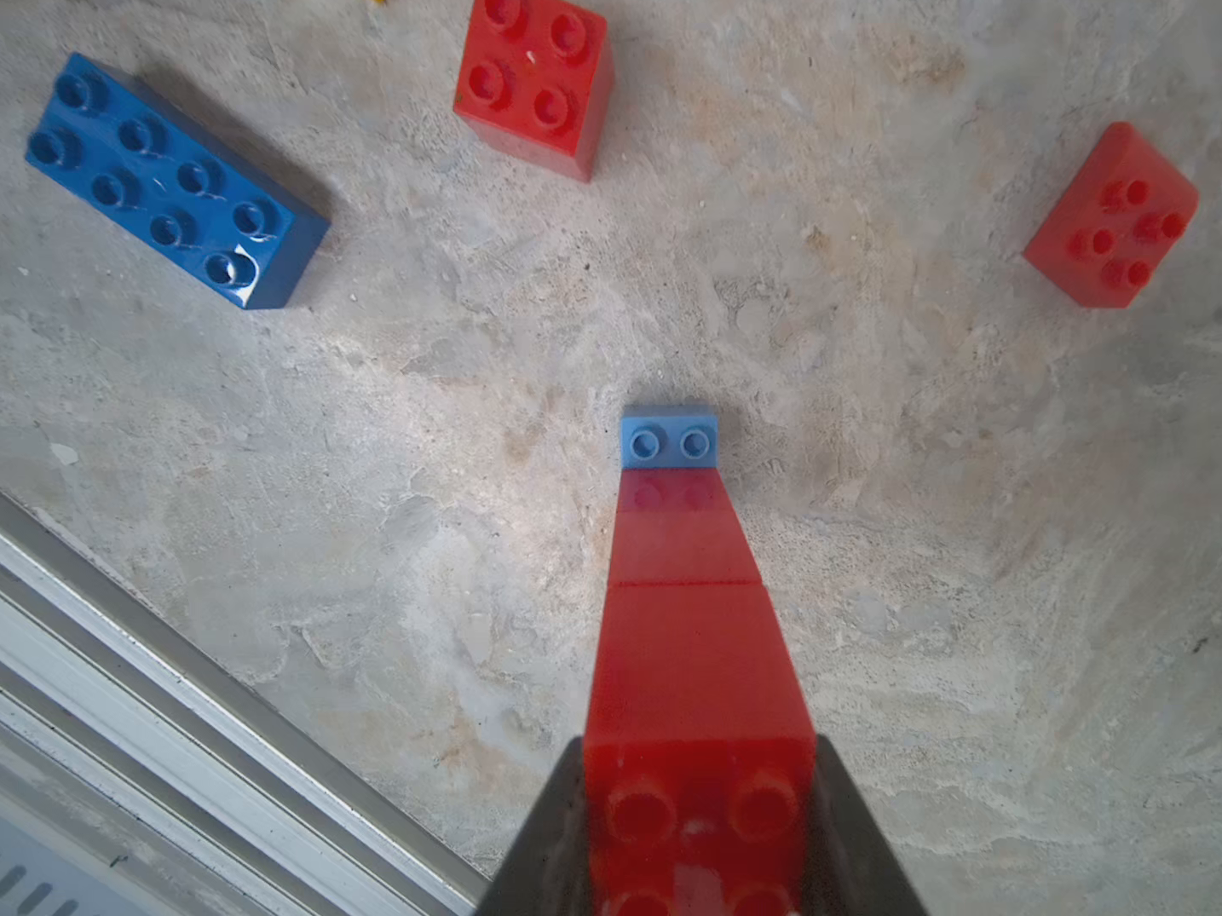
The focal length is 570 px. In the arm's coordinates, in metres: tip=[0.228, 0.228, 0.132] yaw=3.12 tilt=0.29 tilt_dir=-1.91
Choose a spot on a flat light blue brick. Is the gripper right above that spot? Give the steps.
Flat light blue brick: at (667, 436)
Going straight down, the gripper lands at: (700, 758)
Gap right in the image ≈ -0.002 m
Gap up in the image ≈ 0.030 m
Image right, in the arm's axes = (cos(yaw), sin(yaw)) = (cos(3.12), sin(3.12)) = (-1.000, 0.022)
Image up, in the arm's axes = (-sin(yaw), cos(yaw)) = (-0.022, -1.000)
Move = gap right × image right + gap up × image up = -0.002 × (-1.000, 0.022) + 0.030 × (-0.022, -1.000) = (0.001, -0.030) m
Target = tip + move = (0.228, 0.228) + (0.001, -0.030) = (0.229, 0.198) m
Distance to move = √(0.001² + (-0.030)²) = 0.030 m
Lined up (within 0.02 m)? 0.030 ≥ 0.02, so no
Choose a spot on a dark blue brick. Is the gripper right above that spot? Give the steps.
Dark blue brick: at (175, 181)
Going straight down, the gripper lands at: (700, 758)
Gap right in the image ≈ -0.136 m
Gap up in the image ≈ 0.100 m
Image right, in the arm's axes = (cos(yaw), sin(yaw)) = (cos(3.12), sin(3.12)) = (-1.000, 0.022)
Image up, in the arm's axes = (-sin(yaw), cos(yaw)) = (-0.022, -1.000)
Move = gap right × image right + gap up × image up = -0.136 × (-1.000, 0.022) + 0.100 × (-0.022, -1.000) = (0.134, -0.103) m
Target = tip + move = (0.228, 0.228) + (0.134, -0.103) = (0.362, 0.125) m
Distance to move = √(0.134² + (-0.103)²) = 0.169 m
Lined up (within 0.02 m)? 0.169 ≥ 0.02, so no
